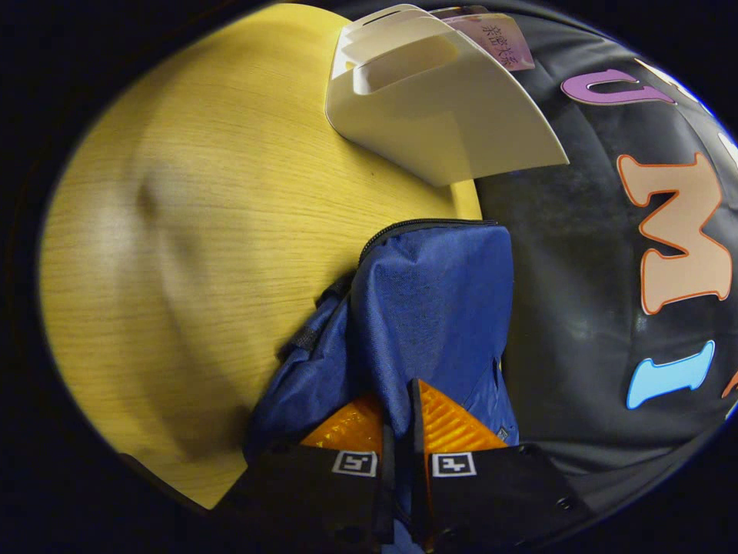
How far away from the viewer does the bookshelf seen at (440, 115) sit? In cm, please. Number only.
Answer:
12.8
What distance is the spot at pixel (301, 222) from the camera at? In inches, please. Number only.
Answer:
4.9
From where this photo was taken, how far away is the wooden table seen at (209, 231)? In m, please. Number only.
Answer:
0.086
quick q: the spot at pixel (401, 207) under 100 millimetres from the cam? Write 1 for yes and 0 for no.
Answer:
0
